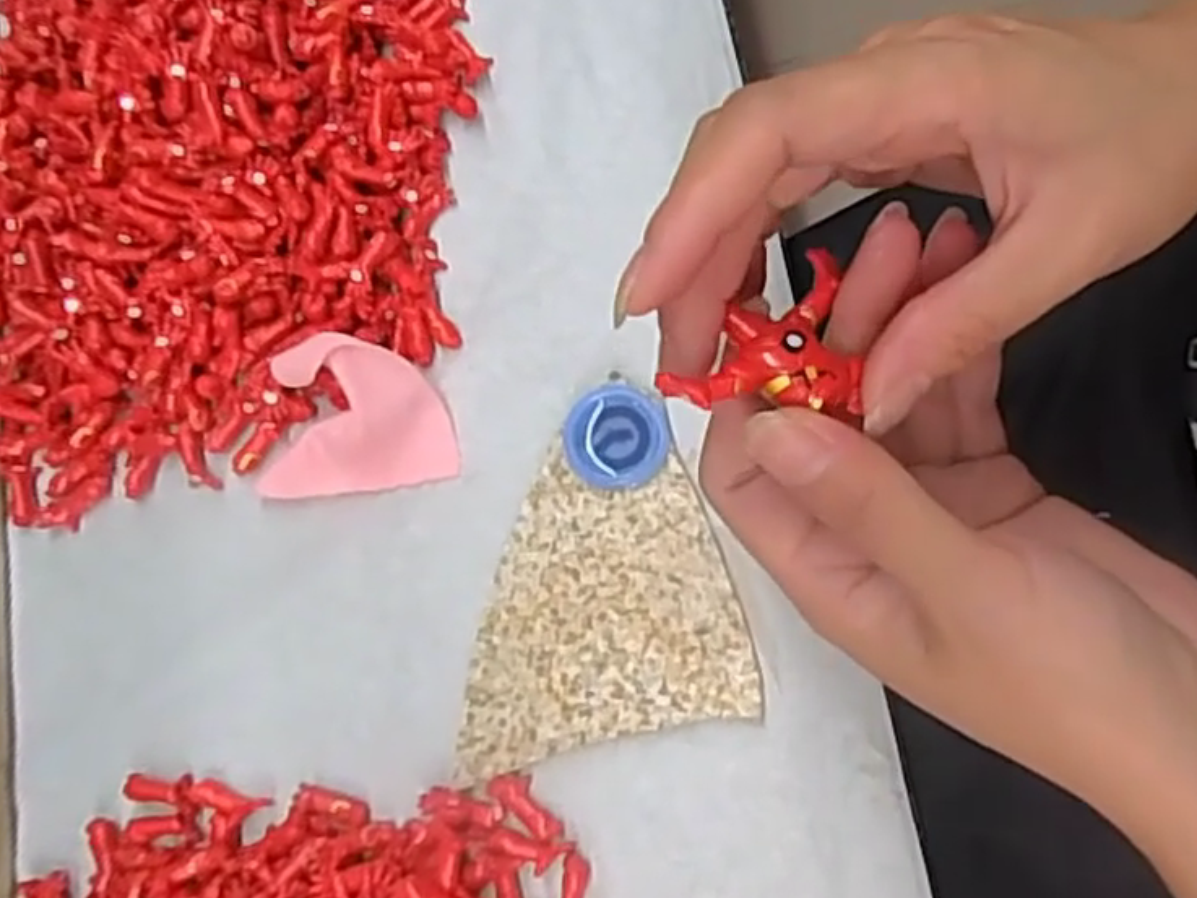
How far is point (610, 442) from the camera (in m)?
0.307
